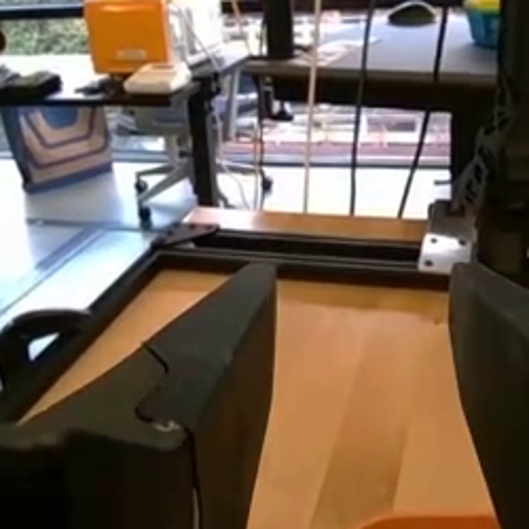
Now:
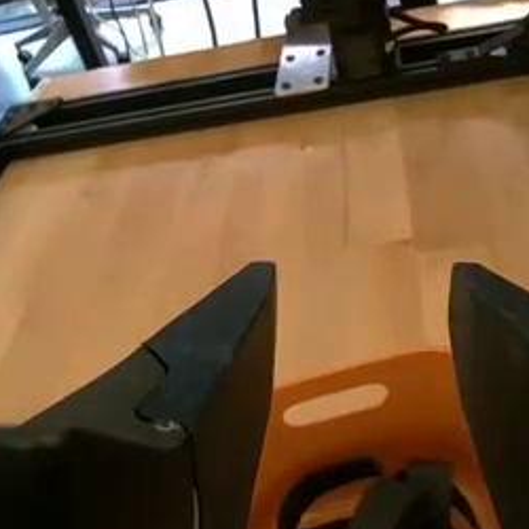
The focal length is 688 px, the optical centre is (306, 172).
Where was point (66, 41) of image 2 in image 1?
[184, 181]
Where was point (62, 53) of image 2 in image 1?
[177, 191]
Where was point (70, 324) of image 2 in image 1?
hidden
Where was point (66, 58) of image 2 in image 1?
[179, 196]
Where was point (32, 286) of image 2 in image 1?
hidden
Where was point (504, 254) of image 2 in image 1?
out of view
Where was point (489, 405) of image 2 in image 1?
on the gripper
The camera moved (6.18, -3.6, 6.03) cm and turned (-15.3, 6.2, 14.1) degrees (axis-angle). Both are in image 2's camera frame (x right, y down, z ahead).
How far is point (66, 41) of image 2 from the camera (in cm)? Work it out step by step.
In image 1: (184, 181)
Lens distortion: small
Without the rotation = (184, 181) rotated by (15.3, -6.2, -14.1) degrees = (84, 34)
Disparity in x = 84 − 66 = 18 px
Pixels from centre = 84 − 306 = -222 px
Depth = (focal length × move right − pixels from centre × move ahead) / disparity = (688 × 6.18 − (-222) × 6.03) / 18 = (4251.84 − (-1338.66)) / 18 = 5590.5 / 18 = 310.6 cm
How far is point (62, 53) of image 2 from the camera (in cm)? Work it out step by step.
In image 1: (177, 191)
Lens distortion: small
Without the rotation = (177, 191) rotated by (15.3, -6.2, -14.1) degrees = (80, 46)
Disparity in x = 80 − 62 = 18 px
Pixels from centre = 80 − 306 = -226 px
Depth = (focal length × move right − pixels from centre × move ahead) / disparity = (688 × 6.18 − (-226) × 6.03) / 18 = (4251.84 − (-1362.78)) / 18 = 5614.62 / 18 = 311.9 cm
